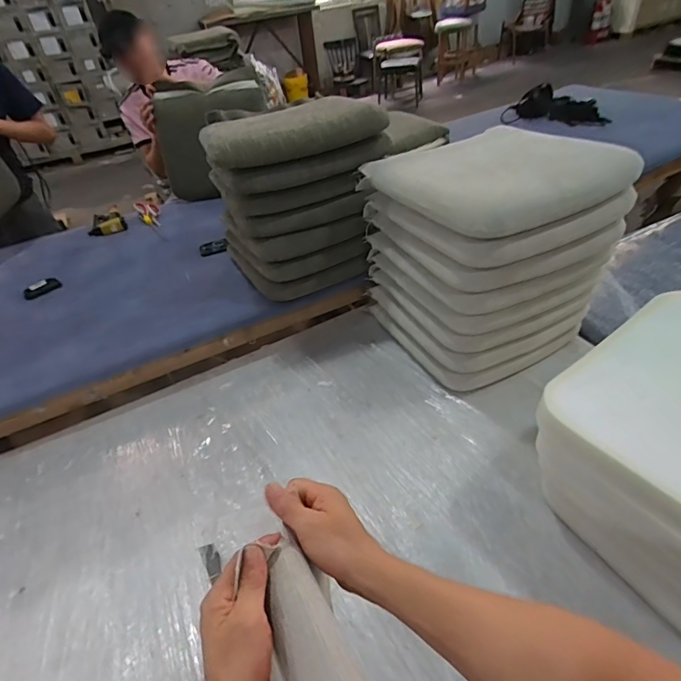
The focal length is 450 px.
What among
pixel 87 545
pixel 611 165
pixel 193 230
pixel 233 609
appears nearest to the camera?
pixel 233 609

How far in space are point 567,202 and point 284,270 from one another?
0.705 metres

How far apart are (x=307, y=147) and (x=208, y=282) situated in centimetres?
55.4

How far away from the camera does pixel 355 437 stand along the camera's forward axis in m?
1.089

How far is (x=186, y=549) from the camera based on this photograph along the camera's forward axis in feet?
2.947

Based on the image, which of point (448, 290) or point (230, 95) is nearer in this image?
point (448, 290)

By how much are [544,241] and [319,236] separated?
57.9 centimetres

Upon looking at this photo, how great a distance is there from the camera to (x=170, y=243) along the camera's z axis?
165.6cm

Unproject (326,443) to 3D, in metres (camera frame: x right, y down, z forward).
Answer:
(-0.035, 0.248, 1.086)

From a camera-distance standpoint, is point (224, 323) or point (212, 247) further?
point (212, 247)

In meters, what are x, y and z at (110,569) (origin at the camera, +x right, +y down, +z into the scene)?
(-0.449, 0.446, 0.879)

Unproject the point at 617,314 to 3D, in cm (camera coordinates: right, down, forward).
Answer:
(75.8, -7.1, 123.5)

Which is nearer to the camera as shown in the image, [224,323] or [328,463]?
[328,463]

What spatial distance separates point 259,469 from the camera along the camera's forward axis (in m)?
1.011

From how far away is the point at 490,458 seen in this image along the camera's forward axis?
3.231 feet

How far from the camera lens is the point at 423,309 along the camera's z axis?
1.105 meters

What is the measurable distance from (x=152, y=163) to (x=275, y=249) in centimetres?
122.0

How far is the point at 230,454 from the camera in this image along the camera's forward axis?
106.9cm

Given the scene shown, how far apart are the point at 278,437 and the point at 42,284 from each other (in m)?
1.008

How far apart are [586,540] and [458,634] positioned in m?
0.566

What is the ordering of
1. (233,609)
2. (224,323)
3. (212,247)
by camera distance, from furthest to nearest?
(212,247) > (224,323) > (233,609)

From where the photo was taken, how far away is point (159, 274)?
148.2 cm

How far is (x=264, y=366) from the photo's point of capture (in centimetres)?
129.8
